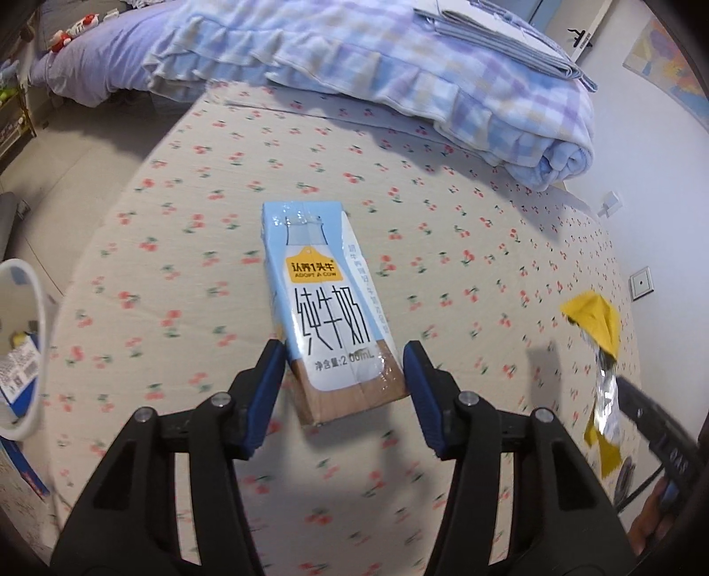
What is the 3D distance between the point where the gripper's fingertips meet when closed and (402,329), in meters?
0.072

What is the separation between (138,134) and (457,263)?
968mm

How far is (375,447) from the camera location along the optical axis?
14.9 cm

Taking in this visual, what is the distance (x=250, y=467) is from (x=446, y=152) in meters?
0.373

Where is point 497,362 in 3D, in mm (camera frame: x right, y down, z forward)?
(129, 70, 195)

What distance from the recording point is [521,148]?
0.248 m

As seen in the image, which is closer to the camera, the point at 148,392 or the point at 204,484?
the point at 204,484

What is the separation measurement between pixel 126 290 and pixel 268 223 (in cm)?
12.2

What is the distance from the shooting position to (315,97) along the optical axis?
0.277m

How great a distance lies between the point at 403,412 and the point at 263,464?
0.315ft

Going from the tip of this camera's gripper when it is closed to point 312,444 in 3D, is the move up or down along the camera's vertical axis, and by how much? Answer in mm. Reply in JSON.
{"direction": "down", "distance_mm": 65}

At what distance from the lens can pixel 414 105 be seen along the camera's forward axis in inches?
9.18

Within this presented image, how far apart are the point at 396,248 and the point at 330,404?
150mm

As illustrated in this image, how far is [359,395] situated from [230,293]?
0.114 m

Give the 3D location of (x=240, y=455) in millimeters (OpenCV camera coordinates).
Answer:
(-30, 50, 62)

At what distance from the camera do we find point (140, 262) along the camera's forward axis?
0.530 ft

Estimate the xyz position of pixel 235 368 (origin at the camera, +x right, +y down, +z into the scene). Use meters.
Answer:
(-0.066, 0.055, 0.152)

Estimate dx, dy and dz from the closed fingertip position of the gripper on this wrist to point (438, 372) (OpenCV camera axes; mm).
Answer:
(35, 0, -38)

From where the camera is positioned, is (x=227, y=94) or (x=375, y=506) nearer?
(x=375, y=506)

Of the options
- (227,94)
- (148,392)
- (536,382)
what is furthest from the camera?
(227,94)

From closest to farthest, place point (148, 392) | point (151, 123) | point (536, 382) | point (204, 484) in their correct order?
point (204, 484), point (148, 392), point (536, 382), point (151, 123)

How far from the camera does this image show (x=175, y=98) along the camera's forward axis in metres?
0.365

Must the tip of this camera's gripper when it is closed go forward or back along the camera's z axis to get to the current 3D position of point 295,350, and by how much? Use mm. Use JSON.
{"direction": "back", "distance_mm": 23}

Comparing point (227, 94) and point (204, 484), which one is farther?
point (227, 94)

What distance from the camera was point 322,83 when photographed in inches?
9.73

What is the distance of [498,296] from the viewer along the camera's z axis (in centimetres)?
22.5

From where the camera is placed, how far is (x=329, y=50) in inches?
8.74
